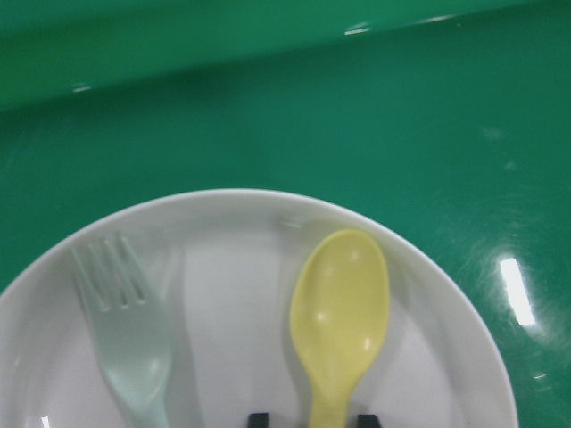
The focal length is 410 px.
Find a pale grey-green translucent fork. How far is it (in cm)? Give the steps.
Location: (126, 331)
Edge pixels: (93, 344), (168, 323)
Size in the image = sqrt((168 - 93)^2 + (344 - 323)^2) = 78 px
Physical size ≈ 2.7 cm
Distance = focal length * physical size / size in the image = 410 * 2.7 / 78 = 14.2 cm
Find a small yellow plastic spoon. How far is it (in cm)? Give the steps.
Location: (341, 304)
Edge pixels: (289, 328), (387, 328)
Size in the image = 387 - 289 = 98 px
Physical size ≈ 3.4 cm
Distance = focal length * physical size / size in the image = 410 * 3.4 / 98 = 14.2 cm
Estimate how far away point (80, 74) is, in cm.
13.9
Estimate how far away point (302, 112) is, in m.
0.15
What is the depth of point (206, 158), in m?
0.15
